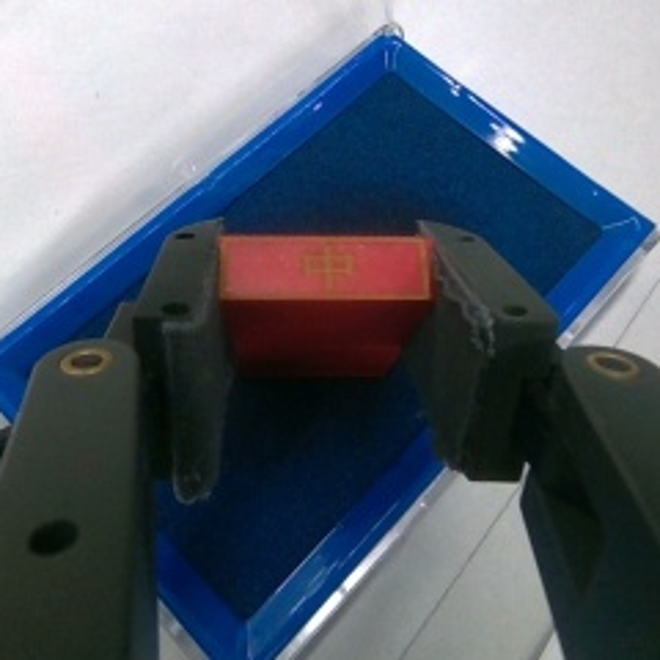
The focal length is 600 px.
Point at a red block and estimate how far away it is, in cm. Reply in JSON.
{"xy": [323, 295], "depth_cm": 8.1}
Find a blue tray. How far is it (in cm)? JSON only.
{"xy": [389, 152], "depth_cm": 14.5}
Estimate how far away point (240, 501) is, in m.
0.116
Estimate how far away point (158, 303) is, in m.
0.074
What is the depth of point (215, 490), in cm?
11.6
